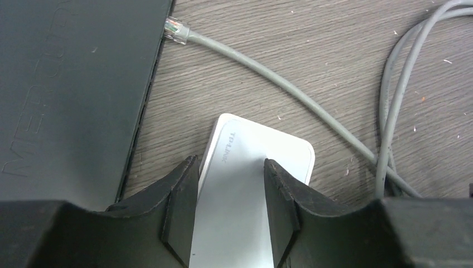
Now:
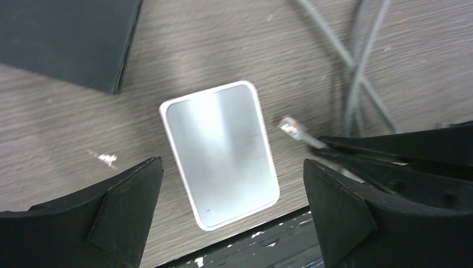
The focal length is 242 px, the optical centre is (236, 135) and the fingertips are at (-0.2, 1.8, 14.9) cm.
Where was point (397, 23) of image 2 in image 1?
[420, 101]
